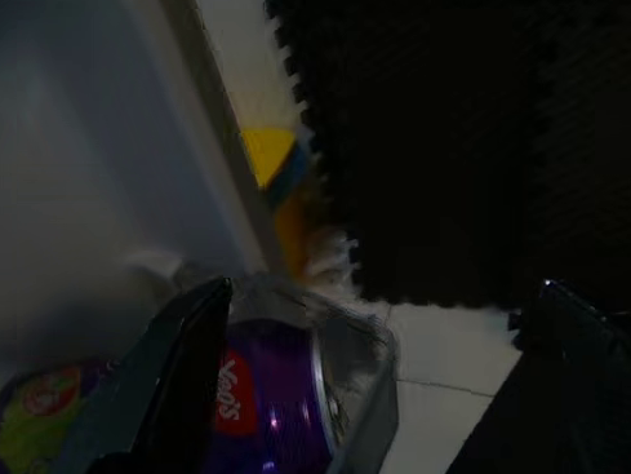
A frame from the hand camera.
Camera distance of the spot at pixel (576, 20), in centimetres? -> around 66.4 centimetres
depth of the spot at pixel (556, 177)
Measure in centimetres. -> around 74.2 centimetres
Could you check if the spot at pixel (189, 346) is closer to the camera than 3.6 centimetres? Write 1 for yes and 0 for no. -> 0
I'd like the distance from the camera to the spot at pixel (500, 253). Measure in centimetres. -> around 88.0 centimetres
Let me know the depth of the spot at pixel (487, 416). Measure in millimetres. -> around 801 millimetres
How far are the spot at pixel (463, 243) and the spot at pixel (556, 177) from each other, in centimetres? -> around 20.9 centimetres
